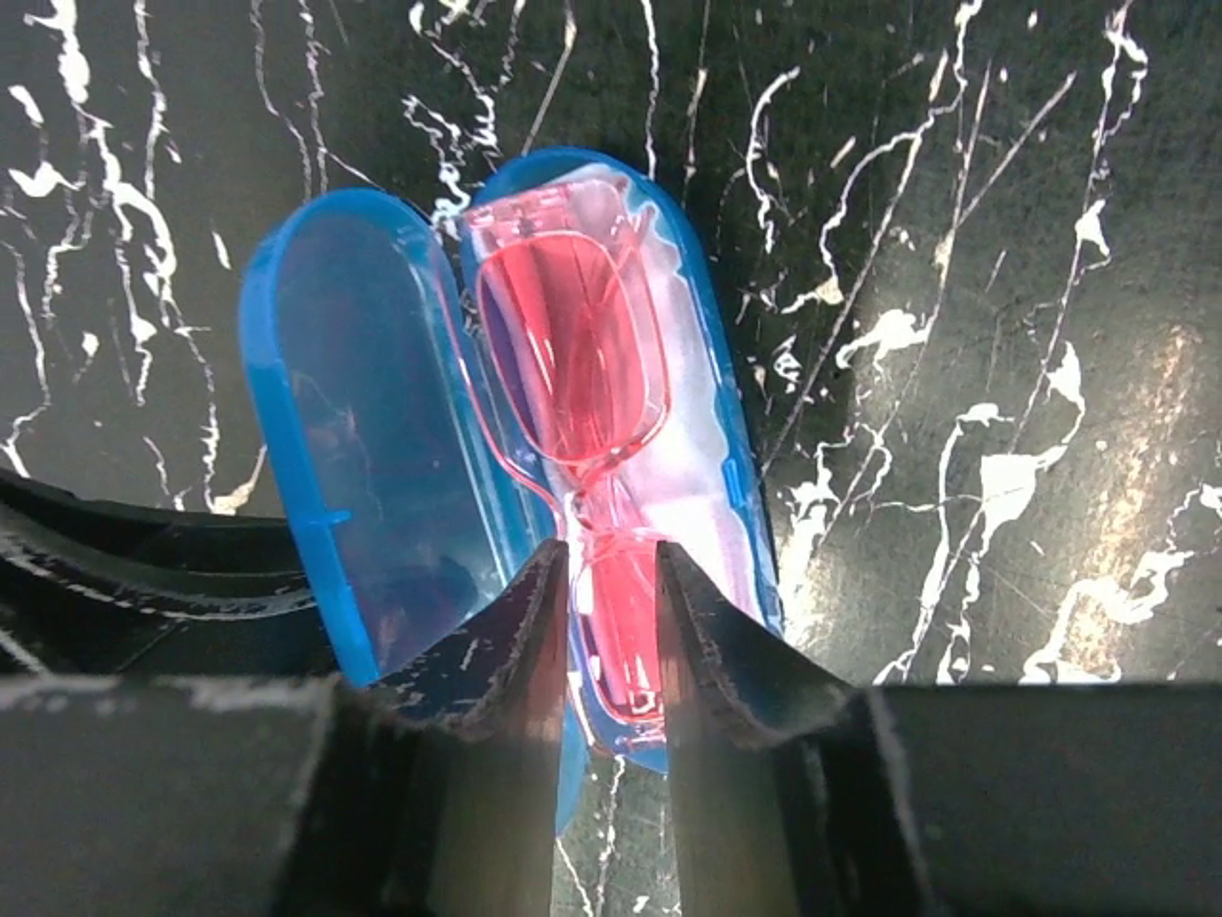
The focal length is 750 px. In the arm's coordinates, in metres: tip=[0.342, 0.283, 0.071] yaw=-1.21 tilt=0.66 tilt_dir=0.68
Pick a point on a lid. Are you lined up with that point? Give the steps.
Lid: pixel (413, 530)
Spot straight below the gripper: (637, 523)
Offset right in the picture ~ -0.048 m
Offset up in the picture ~ 0.000 m
Picture right, in the arm's axes = (cos(yaw), sin(yaw)) = (cos(-1.21), sin(-1.21)) = (0.353, -0.936)
Picture up, in the arm's axes = (-sin(yaw), cos(yaw)) = (0.936, 0.353)
Move = offset right * picture right + offset up * picture up = -0.048 * (0.353, -0.936) + 0.000 * (0.936, 0.353) = (-0.017, 0.045) m
New position = tip + move = (0.342, 0.283) + (-0.017, 0.045) = (0.325, 0.328) m
Distance to move = sqrt((-0.017)**2 + 0.045**2) = 0.048 m
Lined up (within 0.02 m)? 0.048 >= 0.02, so no
